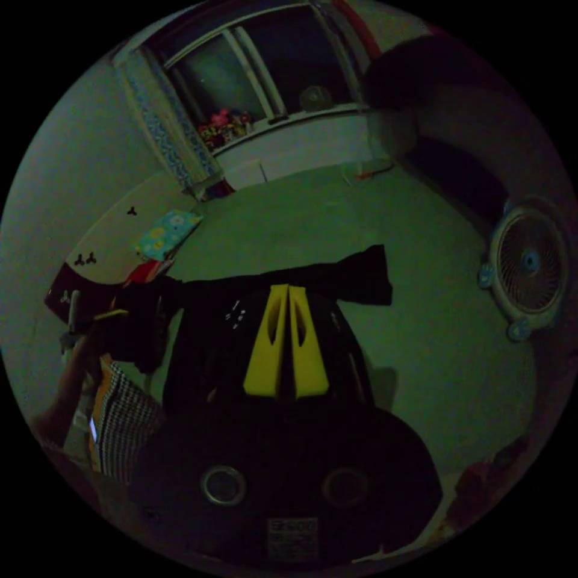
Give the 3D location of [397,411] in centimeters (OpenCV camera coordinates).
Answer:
(23.5, 25.8, 27.4)

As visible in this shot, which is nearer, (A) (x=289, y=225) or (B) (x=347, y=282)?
(B) (x=347, y=282)

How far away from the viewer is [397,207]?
0.632m

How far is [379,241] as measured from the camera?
545 mm

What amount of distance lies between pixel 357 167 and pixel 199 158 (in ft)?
4.677

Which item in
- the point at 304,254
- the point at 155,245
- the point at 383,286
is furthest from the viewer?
the point at 155,245

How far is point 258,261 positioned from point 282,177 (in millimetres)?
1138

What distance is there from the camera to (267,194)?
1160 millimetres

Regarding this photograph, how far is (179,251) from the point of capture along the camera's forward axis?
1115 mm

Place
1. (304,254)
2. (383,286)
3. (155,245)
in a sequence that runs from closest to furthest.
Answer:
(383,286), (304,254), (155,245)

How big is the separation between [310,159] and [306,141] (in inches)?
6.75

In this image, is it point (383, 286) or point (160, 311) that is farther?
point (160, 311)

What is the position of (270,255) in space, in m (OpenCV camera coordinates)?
(-0.085, -0.159, 0.692)

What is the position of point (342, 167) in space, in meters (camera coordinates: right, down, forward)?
(0.419, -1.015, 1.107)

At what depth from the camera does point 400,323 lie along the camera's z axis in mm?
375

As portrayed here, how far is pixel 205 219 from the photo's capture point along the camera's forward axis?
1.302 m

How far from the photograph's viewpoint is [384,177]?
0.838 meters

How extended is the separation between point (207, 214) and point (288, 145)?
97.1 centimetres

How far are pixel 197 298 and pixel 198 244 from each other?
546mm

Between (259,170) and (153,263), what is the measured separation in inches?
49.32

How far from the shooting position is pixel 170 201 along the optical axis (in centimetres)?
138.0

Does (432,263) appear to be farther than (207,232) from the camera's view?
No

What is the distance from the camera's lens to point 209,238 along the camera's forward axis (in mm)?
1021
